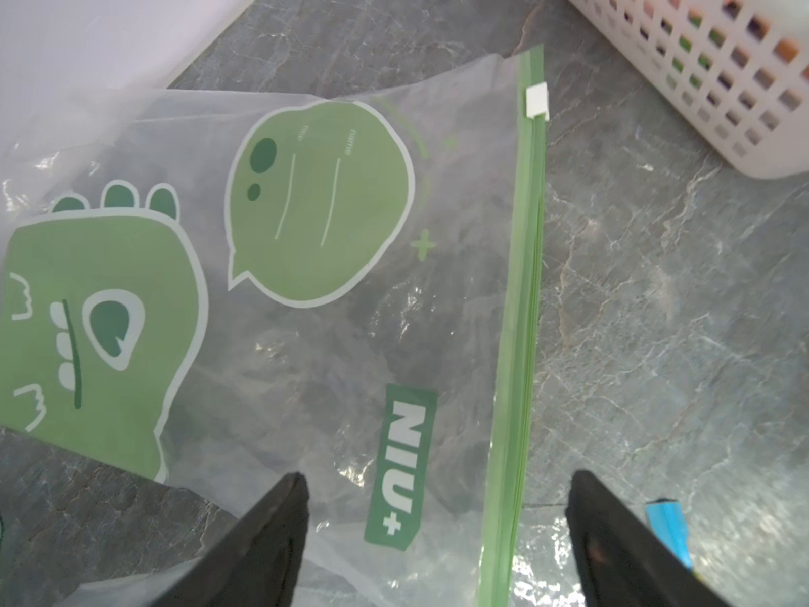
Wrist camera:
the bag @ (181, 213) depth (from camera) (centimeters) = 21.8
Vertical direction from the tool axis to the bag in wrist view = up
the bag lateral side relative to the gripper = left
